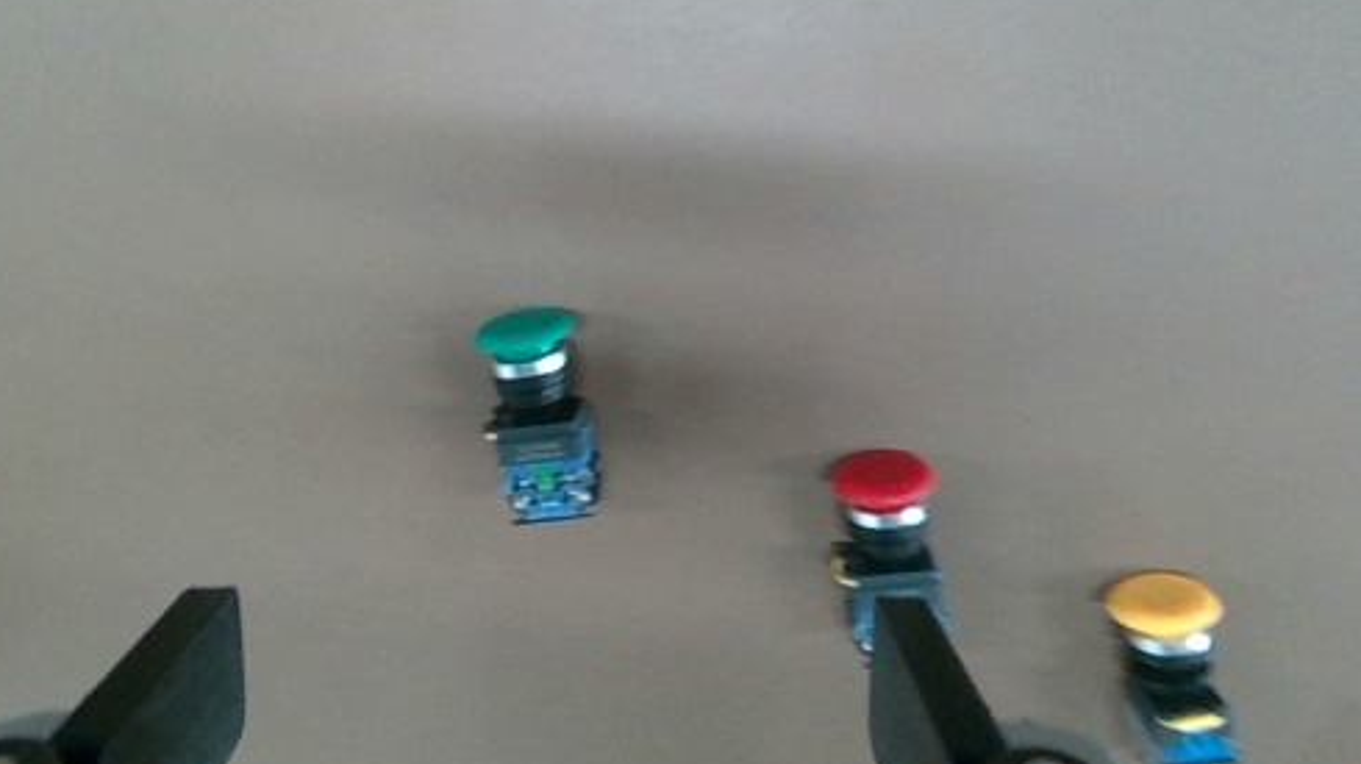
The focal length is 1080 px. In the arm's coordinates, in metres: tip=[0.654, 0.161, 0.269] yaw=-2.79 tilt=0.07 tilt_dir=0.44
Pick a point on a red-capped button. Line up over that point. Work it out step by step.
Red-capped button: pixel (873, 479)
Where the gripper would land: (649, 302)
Gap right in the image ≈ 0.086 m
Gap up in the image ≈ -0.068 m
Image right, in the arm's axes = (cos(yaw), sin(yaw)) = (cos(-2.79), sin(-2.79)) = (-0.939, -0.344)
Image up, in the arm's axes = (-sin(yaw), cos(yaw)) = (0.344, -0.939)
Move = gap right * image right + gap up * image up = 0.086 * (-0.939, -0.344) + (-0.068) * (0.344, -0.939) = (-0.104, 0.034) m
Goal = tip + move = (0.654, 0.161) + (-0.104, 0.034) = (0.550, 0.195) m
Distance to move = sqrt((-0.104)^2 + 0.034^2) = 0.109 m
Lined up before the move (within 0.02 m)? 0.109 >= 0.02, so no
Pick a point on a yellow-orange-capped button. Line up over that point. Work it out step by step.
Yellow-orange-capped button: pixel (1159, 604)
Where the gripper would land: (649, 302)
Gap right in the image ≈ 0.196 m
Gap up in the image ≈ -0.117 m
Image right, in the arm's axes = (cos(yaw), sin(yaw)) = (cos(-2.79), sin(-2.79)) = (-0.939, -0.344)
Image up, in the arm's axes = (-sin(yaw), cos(yaw)) = (0.344, -0.939)
Move = gap right * image right + gap up * image up = 0.196 * (-0.939, -0.344) + (-0.117) * (0.344, -0.939) = (-0.224, 0.042) m
Goal = tip + move = (0.654, 0.161) + (-0.224, 0.042) = (0.430, 0.203) m
Distance to move = sqrt((-0.224)^2 + 0.042^2) = 0.228 m
Lined up before the move (within 0.02 m)? 0.228 >= 0.02, so no
